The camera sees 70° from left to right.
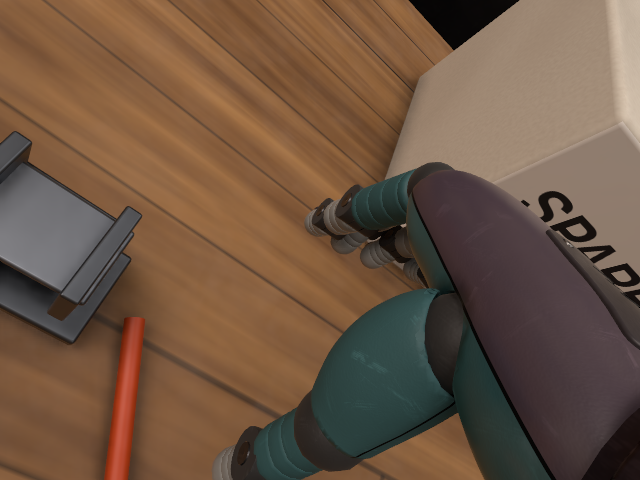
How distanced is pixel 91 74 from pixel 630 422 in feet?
1.553

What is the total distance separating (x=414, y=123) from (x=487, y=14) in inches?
40.71

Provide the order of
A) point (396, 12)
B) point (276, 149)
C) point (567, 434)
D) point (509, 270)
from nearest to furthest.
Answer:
point (567, 434), point (509, 270), point (276, 149), point (396, 12)

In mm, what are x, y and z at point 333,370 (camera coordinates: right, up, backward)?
(3, -31, -109)

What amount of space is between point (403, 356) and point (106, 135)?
39.7 centimetres

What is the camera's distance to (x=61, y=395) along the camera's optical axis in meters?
0.330

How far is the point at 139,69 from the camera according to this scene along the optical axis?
453 millimetres

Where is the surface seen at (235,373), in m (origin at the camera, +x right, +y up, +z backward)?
(-0.076, -0.121, -0.413)

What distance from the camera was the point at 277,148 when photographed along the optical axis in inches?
20.81

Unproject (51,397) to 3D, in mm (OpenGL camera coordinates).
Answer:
(-192, -112, -326)

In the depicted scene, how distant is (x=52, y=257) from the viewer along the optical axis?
27.9 cm

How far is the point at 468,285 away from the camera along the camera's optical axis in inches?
3.76

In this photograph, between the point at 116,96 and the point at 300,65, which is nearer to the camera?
the point at 116,96

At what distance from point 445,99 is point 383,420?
1.924 ft

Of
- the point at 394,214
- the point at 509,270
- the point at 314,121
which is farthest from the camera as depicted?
the point at 314,121

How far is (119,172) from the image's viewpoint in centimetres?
40.8

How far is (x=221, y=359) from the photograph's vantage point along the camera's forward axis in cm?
40.9

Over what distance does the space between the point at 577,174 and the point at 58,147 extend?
44.0 cm

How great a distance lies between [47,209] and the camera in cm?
28.6

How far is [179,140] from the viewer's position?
454mm

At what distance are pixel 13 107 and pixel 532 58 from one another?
50.6 cm

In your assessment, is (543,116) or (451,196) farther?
(543,116)

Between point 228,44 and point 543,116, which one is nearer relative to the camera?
point 543,116
